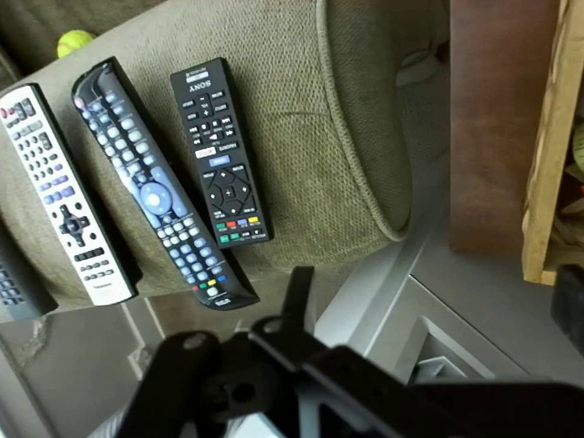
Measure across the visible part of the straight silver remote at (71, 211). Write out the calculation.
True size ≈ 19.2 cm
Edge pixels: (13, 88), (114, 303)
Size in pixels = √((114 − 13)² + (303 − 88)²) = 238 px
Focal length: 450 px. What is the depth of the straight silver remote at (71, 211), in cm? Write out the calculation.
Distance from the camera = focal length × true size / size in pixels = 450 × 19.2 / 238 = 36.3 cm
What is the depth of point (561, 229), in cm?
34.2
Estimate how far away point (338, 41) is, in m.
0.330
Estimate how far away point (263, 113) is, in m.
0.310
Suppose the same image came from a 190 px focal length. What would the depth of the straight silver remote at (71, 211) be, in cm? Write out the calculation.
Distance from the camera = focal length × true size / size in pixels = 190 × 19.2 / 238 = 15.3 cm
